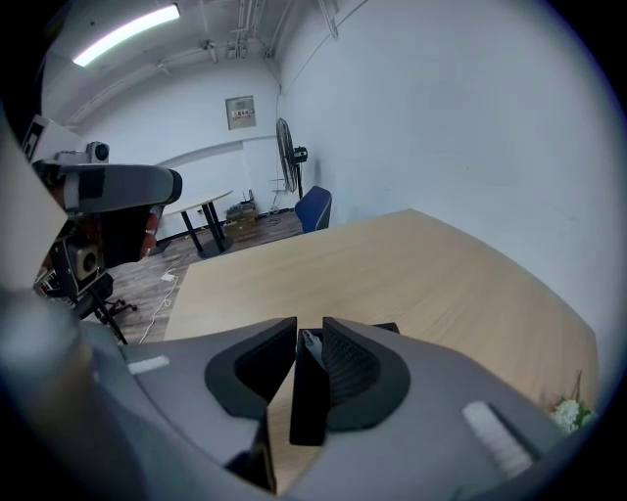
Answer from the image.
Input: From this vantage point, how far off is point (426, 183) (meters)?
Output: The estimated depth of point (426, 183) from the camera is 0.541 m.
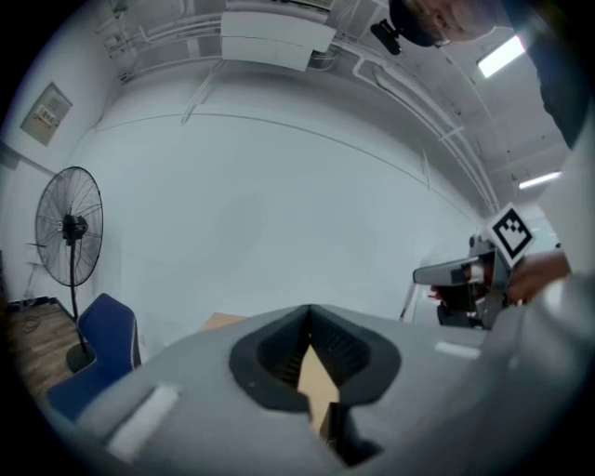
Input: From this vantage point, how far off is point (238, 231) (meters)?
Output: The estimated depth of point (238, 231) from the camera is 0.771 m.
